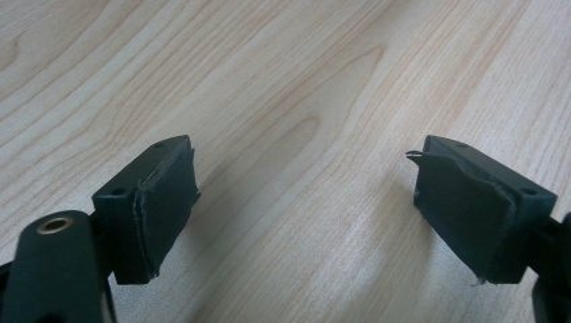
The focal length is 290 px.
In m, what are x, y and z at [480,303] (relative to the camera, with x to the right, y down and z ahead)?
(0.064, 0.047, 0.096)

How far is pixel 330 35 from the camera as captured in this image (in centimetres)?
13.7

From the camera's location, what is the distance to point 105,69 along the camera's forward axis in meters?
0.128

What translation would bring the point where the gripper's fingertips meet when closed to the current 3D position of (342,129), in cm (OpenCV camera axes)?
(1.3, -1.5, 0.7)

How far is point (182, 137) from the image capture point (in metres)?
0.088

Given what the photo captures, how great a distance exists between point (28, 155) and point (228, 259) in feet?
0.290

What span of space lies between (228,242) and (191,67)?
0.256ft

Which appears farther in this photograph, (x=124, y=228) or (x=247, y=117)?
(x=247, y=117)

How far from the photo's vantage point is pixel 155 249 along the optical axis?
0.228ft

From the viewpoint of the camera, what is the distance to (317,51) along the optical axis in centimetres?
13.4

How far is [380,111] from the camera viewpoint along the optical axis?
0.401ft

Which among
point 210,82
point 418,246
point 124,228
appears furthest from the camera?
point 210,82

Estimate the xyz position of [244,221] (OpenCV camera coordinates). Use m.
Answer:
(-0.015, 0.021, 0.104)

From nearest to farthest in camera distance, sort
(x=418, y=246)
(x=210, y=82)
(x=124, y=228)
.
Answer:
1. (x=124, y=228)
2. (x=418, y=246)
3. (x=210, y=82)

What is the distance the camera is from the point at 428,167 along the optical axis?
0.277 ft

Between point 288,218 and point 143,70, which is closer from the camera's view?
point 288,218

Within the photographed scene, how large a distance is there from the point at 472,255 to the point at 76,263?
0.281 ft

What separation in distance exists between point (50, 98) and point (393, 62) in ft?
0.491

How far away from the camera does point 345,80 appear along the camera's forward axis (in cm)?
12.8

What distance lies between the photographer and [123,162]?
0.112 m

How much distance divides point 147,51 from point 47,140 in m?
0.055

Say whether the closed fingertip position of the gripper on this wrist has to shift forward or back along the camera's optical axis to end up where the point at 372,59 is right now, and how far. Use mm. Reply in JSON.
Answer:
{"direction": "forward", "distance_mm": 21}

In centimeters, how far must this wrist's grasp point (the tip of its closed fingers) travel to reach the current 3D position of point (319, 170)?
0.3

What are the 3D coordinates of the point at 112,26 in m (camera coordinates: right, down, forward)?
(-0.083, -0.065, 0.138)

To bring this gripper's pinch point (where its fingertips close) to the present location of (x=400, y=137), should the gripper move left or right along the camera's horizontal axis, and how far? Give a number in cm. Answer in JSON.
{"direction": "right", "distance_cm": 3.6}
